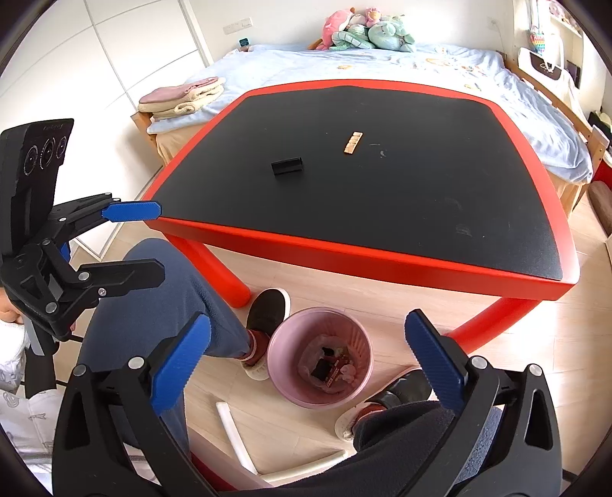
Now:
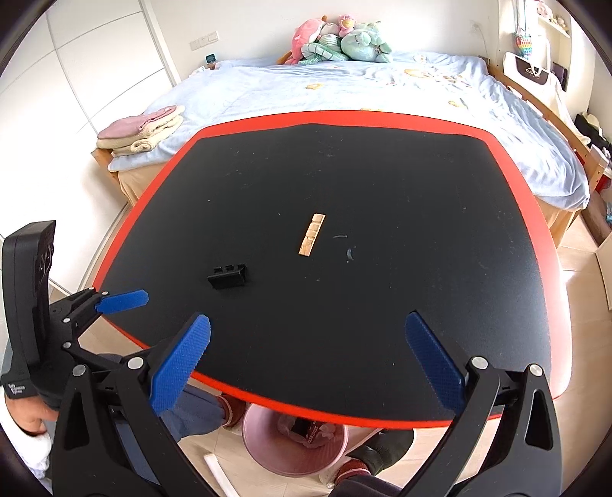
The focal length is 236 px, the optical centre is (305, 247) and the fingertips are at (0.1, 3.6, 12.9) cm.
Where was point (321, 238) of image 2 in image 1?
[360, 144]
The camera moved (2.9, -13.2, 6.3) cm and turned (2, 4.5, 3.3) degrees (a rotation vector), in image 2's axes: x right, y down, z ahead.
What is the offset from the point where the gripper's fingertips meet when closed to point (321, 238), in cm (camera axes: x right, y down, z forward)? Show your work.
In image 1: (360, 144)
Lens distortion: too large to triangulate
Depth ≈ 26.3 cm
Right of the camera = (x - centre x) × depth / focal length = (321 - 305) × 26.3 / 236 = 1.8 cm
Down from the camera = (y - centre y) × depth / focal length = (238 - 247) × 26.3 / 236 = -1.0 cm
Offset = (right, down, depth) - fingertips = (1.8, -1.0, 26.3) - (0.1, 3.6, 12.9) = (1.7, -4.6, 13.4) cm
Between the fingers? no
